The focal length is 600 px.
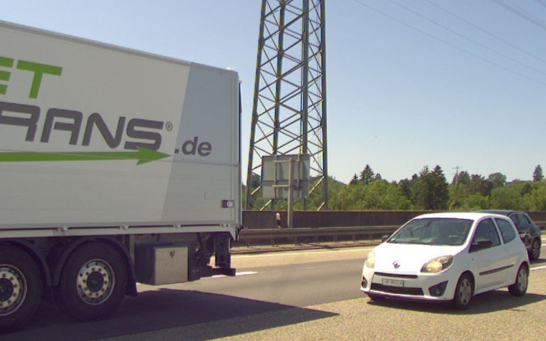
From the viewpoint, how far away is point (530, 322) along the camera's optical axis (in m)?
8.45

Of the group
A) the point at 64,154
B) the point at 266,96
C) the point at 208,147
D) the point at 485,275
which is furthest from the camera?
the point at 266,96

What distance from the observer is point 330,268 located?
605 inches

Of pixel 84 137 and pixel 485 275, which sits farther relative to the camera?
pixel 485 275

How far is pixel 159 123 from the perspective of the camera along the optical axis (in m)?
8.50

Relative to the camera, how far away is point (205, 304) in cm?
918

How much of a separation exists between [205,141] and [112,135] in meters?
1.69

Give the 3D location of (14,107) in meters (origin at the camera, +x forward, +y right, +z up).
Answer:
(6.83, -3.08, 0.73)

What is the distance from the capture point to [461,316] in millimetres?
8726

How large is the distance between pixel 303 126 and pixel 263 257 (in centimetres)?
4141

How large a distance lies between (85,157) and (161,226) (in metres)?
1.58

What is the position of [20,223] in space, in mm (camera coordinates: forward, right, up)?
(6829, -3039, -604)

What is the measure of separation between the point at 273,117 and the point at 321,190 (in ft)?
30.3

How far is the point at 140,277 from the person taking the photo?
28.6 ft

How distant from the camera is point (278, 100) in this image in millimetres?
60783

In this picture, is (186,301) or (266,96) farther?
(266,96)

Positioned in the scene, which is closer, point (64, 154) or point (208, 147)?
point (64, 154)

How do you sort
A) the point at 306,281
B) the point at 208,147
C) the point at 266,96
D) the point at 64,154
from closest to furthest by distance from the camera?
the point at 64,154
the point at 208,147
the point at 306,281
the point at 266,96

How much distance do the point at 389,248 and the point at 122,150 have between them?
4.70m

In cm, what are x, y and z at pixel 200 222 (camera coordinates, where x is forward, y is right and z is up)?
(901, -111, -76)

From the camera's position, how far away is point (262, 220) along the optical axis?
23.4 meters

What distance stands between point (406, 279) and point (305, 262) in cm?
783

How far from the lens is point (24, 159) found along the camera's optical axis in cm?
693
